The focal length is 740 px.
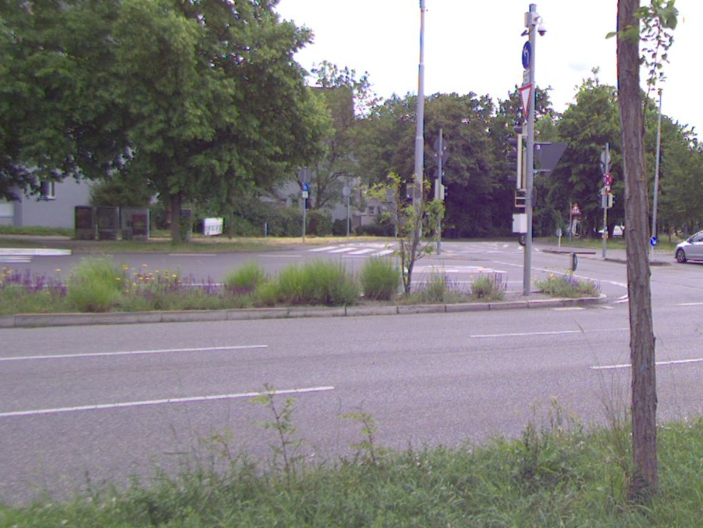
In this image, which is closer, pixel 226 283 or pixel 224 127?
pixel 226 283

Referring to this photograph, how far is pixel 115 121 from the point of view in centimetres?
2920

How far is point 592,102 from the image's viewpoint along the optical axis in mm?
52820

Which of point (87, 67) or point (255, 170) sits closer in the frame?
point (87, 67)

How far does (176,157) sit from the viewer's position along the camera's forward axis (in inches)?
1174

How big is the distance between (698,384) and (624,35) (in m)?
5.19

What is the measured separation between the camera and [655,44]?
9.70 feet

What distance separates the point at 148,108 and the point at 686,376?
926 inches

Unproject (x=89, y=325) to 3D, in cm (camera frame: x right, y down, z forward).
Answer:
(-388, 89, 1233)

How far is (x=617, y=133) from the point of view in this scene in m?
3.04

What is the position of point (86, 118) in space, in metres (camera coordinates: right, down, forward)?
(-9.84, -5.34, 30.59)

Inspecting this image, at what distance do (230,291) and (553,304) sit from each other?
21.4ft

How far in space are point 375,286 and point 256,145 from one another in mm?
17076

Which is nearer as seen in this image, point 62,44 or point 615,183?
point 615,183

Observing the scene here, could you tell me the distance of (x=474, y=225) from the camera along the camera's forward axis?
2790 inches

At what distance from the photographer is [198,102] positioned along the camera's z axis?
2762cm

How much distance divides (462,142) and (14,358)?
57365 millimetres

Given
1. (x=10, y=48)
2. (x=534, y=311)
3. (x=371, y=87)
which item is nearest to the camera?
(x=534, y=311)

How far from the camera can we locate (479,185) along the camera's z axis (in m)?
67.4

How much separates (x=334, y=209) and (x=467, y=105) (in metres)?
16.6

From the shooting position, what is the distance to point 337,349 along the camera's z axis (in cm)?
976

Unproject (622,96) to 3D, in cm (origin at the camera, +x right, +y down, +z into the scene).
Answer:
(116, -70, 304)

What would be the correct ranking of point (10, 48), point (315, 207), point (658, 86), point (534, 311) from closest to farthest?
1. point (658, 86)
2. point (534, 311)
3. point (10, 48)
4. point (315, 207)
